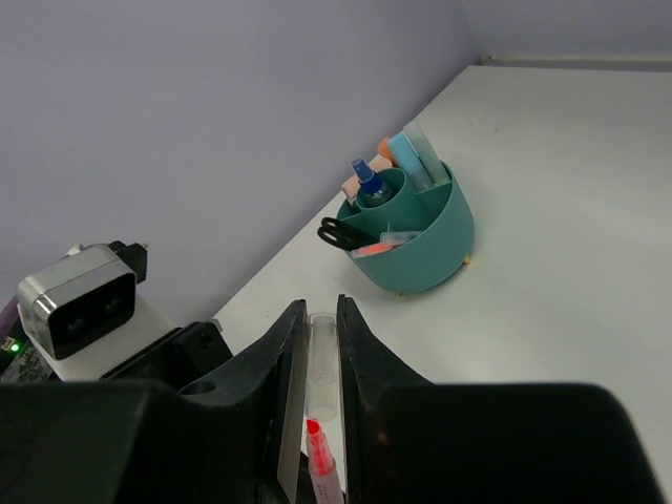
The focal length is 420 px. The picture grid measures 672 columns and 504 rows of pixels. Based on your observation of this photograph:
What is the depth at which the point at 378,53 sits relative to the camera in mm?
672

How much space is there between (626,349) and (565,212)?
16.6cm

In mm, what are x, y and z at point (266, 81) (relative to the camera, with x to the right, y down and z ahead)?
(-106, -256, 610)

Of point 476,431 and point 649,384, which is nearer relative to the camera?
point 476,431

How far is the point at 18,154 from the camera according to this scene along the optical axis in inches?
19.97

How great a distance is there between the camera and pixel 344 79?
664 millimetres

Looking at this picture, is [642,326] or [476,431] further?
[642,326]

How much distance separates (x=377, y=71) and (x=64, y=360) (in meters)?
0.636

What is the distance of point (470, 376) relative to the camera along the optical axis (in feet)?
1.276

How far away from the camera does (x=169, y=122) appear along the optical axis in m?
0.572

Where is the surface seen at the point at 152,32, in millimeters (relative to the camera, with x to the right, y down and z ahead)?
(-236, -284, 523)

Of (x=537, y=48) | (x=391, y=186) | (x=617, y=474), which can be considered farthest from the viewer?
(x=537, y=48)

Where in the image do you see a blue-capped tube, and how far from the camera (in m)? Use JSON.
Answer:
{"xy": [370, 188], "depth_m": 0.449}

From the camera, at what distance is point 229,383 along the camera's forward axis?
7.7 cm

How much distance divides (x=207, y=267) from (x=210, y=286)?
3.6 cm

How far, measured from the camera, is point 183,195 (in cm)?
61.9

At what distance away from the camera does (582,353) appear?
0.348m

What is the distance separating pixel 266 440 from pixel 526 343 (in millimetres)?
369
